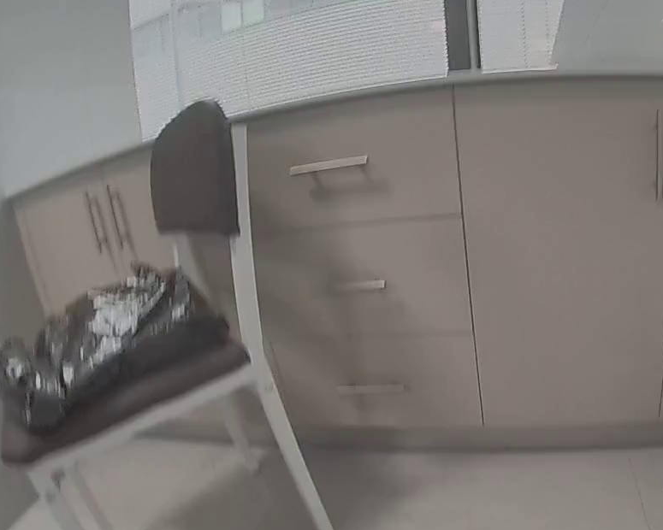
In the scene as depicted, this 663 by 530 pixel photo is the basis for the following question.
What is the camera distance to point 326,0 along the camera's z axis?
1.228m

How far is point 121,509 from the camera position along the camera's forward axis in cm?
105.3

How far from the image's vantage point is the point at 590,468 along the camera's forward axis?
2.518 feet

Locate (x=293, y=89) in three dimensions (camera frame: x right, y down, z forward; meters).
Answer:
(-0.130, -0.513, 1.337)

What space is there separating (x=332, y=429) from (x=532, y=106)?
86.2cm

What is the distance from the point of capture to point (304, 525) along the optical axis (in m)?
0.860

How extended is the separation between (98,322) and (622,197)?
0.840 metres

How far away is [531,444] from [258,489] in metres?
0.663

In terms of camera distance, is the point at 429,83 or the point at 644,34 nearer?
the point at 429,83

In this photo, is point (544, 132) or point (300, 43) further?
point (300, 43)

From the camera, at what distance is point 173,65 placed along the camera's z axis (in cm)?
150.3

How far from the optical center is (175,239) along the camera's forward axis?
958mm

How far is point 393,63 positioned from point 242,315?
0.843 meters

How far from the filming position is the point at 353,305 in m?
0.888

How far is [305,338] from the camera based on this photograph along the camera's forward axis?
0.961 m

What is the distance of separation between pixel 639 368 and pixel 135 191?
1.130 meters

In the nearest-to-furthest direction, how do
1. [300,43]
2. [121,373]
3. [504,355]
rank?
[121,373] < [504,355] < [300,43]

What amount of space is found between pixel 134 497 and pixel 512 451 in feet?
3.220

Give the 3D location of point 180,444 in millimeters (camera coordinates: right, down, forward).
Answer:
(-474, 506, 1302)

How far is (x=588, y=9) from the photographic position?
0.985 meters

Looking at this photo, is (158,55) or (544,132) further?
(158,55)

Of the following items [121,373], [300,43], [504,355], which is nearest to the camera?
[121,373]

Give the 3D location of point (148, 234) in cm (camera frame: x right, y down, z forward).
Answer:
(-41.9, -7.4, 105.1)
